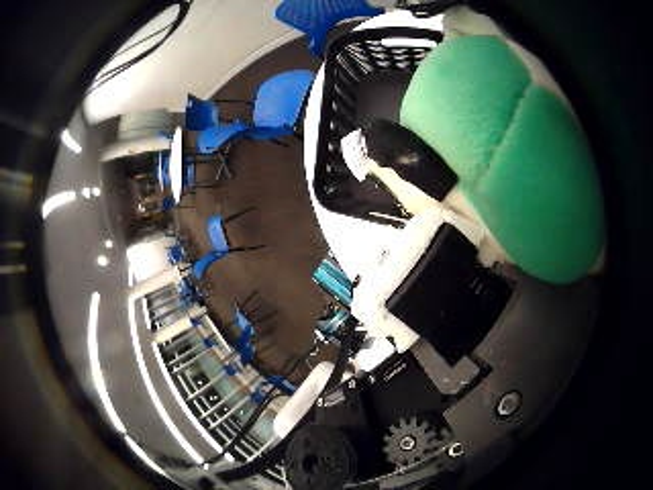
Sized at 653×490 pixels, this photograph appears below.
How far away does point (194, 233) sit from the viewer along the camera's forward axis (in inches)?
141.89

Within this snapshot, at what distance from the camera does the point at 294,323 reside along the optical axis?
210.7 cm

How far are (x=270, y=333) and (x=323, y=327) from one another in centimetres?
261.6

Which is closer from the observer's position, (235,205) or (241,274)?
(235,205)

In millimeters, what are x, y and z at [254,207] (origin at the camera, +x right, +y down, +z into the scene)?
(-869, -437, 1817)

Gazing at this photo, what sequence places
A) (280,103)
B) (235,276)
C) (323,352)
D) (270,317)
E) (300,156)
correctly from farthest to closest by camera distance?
(235,276)
(270,317)
(323,352)
(300,156)
(280,103)

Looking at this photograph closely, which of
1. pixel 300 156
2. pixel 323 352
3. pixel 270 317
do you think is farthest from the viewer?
pixel 270 317

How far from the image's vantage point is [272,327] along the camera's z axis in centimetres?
251.8

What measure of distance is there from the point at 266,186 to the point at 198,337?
6377 millimetres

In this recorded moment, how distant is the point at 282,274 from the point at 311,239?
2.298ft

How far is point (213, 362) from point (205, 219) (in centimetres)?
487.2

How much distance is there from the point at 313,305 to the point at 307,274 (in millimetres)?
419

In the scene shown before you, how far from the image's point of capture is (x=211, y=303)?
461.1 cm

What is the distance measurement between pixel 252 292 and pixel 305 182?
2.129m

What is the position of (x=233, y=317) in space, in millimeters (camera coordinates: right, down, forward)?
(-2442, 2067, 3575)

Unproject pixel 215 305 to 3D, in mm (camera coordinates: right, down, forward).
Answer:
(-3649, 2148, 4314)

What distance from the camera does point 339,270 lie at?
0.519 meters

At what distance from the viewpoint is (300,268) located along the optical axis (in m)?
1.725

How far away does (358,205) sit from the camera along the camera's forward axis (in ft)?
0.914

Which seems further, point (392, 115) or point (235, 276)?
point (235, 276)

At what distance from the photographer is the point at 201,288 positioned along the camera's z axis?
4423mm

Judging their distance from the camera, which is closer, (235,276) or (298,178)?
(298,178)

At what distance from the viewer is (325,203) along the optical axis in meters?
0.256
